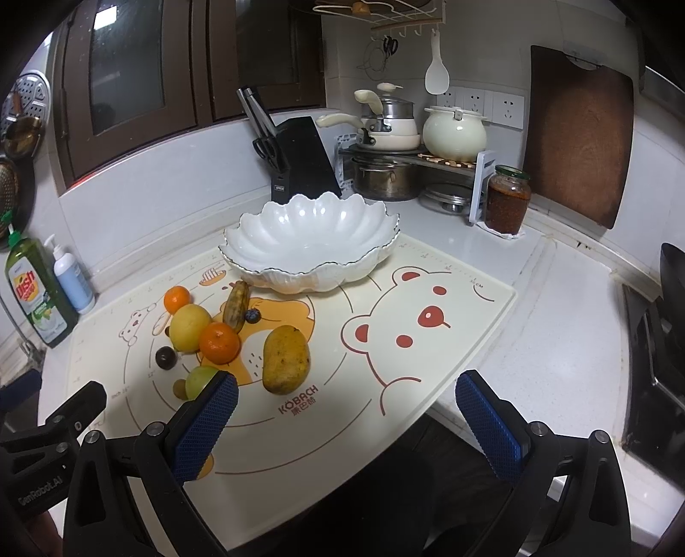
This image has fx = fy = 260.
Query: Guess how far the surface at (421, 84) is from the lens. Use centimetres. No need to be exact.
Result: 56 cm
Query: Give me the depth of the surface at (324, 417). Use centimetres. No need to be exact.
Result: 23 cm
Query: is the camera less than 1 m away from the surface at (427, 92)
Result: Yep
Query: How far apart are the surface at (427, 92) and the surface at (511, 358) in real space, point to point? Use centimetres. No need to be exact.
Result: 73 cm
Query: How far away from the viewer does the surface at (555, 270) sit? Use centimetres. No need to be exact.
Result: 40 cm
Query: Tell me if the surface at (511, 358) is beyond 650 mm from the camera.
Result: Nope
